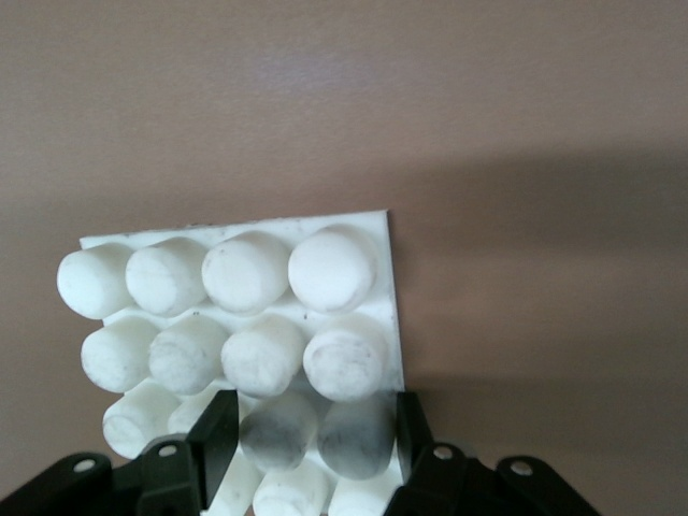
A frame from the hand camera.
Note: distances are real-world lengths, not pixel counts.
How far from pixel column 201, row 61 is pixel column 578, row 496?
169 millimeters.
Quick one: depth of pixel column 578, row 496?
95 millimeters.
So how far away from us is pixel column 329, row 306 in this picture?
131 millimeters.
